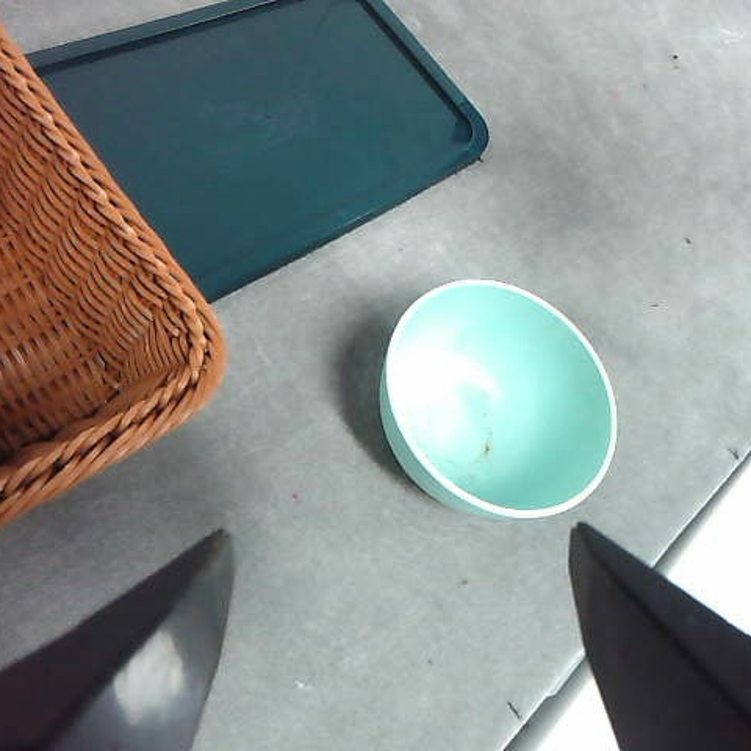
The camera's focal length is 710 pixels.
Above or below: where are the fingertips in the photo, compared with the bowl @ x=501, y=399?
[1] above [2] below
[2]
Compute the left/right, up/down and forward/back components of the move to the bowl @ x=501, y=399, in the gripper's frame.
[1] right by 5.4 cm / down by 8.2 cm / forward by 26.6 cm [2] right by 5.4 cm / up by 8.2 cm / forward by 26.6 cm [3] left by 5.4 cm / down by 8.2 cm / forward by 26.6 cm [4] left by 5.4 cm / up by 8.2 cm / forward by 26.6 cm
[1]
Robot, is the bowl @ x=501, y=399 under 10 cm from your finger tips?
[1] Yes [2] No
[2]
